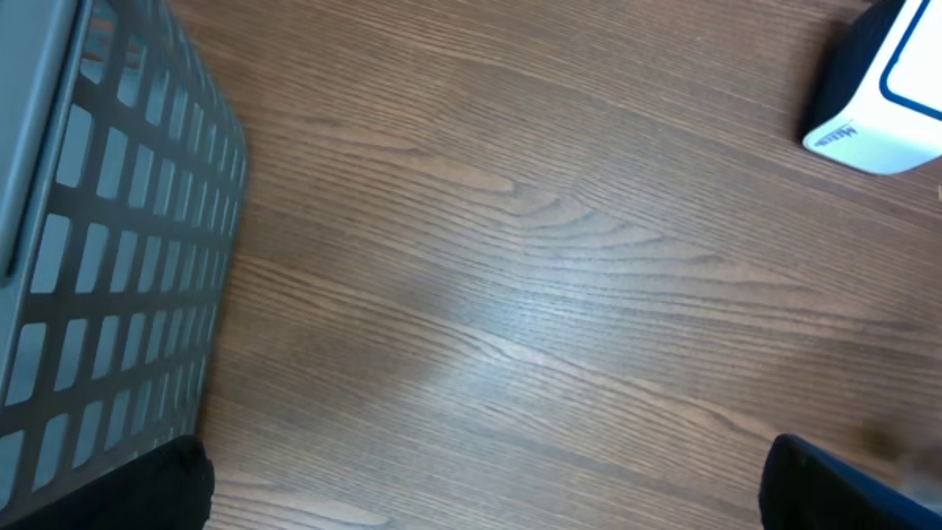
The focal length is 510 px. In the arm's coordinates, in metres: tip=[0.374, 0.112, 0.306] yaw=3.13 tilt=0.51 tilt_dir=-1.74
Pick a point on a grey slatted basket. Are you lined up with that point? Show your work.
Grey slatted basket: at (100, 136)
Where the gripper would land: (424, 346)
Error right in the picture ≈ -0.115 m
Error up in the picture ≈ 0.087 m
Picture right, in the arm's axes = (cos(yaw), sin(yaw)) = (cos(3.13), sin(3.13)) = (-1.000, 0.012)
Picture up, in the arm's axes = (-sin(yaw), cos(yaw)) = (-0.012, -1.000)
Move = error right × picture right + error up × picture up = -0.115 × (-1.000, 0.012) + 0.087 × (-0.012, -1.000) = (0.114, -0.088) m
Target = tip + move = (0.374, 0.112) + (0.114, -0.088) = (0.488, 0.024) m
Distance to move = √(0.114² + (-0.088)²) = 0.144 m
Lined up (within 0.02 m)? 0.144 ≥ 0.02, so no
